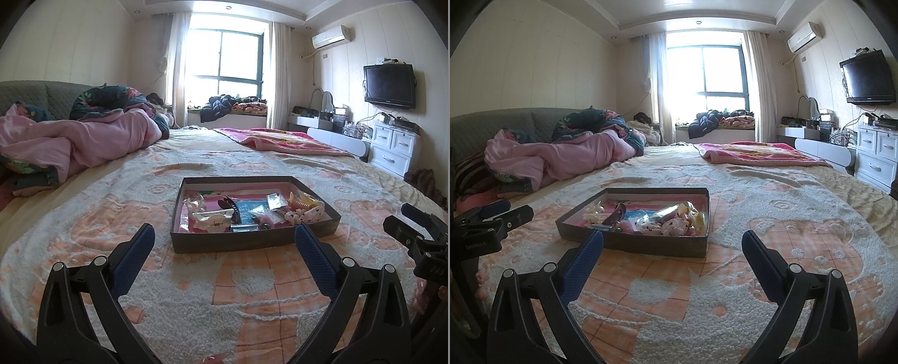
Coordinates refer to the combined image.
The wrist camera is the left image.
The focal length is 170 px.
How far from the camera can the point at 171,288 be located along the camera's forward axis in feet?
0.561

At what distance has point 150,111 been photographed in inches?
41.55

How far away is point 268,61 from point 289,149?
2.783 metres

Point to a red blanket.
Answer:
[283,141]

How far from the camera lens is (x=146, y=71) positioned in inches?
91.11

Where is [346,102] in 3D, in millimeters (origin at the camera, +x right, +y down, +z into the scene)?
(1809, -1126, 1885)

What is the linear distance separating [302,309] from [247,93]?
12.160 ft

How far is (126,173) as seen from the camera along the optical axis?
520 mm

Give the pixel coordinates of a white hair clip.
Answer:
(211, 218)

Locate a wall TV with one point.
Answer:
(389, 85)

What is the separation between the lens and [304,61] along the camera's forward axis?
8.336 ft

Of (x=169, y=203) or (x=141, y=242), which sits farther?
(x=169, y=203)

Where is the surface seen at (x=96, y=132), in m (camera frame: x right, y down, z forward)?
(-0.529, -0.194, 0.557)

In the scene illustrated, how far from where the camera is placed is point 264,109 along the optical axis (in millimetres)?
2881

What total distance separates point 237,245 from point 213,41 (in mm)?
3865

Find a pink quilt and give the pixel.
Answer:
(70, 143)

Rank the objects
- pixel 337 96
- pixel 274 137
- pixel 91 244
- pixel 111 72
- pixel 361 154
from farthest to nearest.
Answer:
1. pixel 337 96
2. pixel 111 72
3. pixel 361 154
4. pixel 274 137
5. pixel 91 244

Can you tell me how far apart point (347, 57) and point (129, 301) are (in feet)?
10.223

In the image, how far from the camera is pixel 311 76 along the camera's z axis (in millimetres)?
2545

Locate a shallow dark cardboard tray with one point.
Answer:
(224, 242)

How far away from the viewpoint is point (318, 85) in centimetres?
248.3

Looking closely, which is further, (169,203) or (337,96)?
(337,96)
